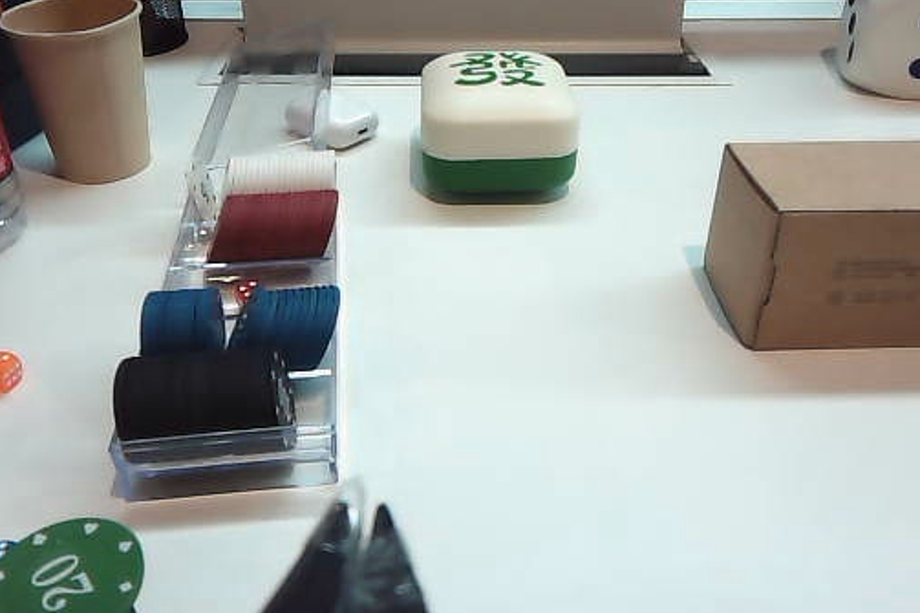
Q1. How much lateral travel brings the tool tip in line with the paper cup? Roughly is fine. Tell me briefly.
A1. From here, 7 in left.

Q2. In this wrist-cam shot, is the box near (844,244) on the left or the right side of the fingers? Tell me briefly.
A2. Going by the photo, right.

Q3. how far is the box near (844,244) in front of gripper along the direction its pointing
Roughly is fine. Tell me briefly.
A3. 9 in forward.

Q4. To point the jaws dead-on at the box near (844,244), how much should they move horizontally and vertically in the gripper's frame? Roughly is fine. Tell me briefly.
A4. Shift 7 in right and 4 in down.

